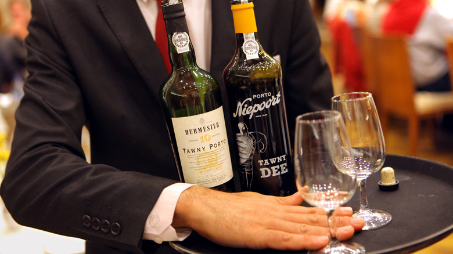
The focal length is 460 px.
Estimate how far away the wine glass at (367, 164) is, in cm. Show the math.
Opposite edges: (350, 92), (379, 228)
Physical size ≈ 22.3 cm
Size in pixels = √((379 − 350)² + (228 − 92)²) = 139 px
Depth = focal length × physical size ÷ size in pixels = 460 × 22.3 ÷ 139 = 73.8 cm
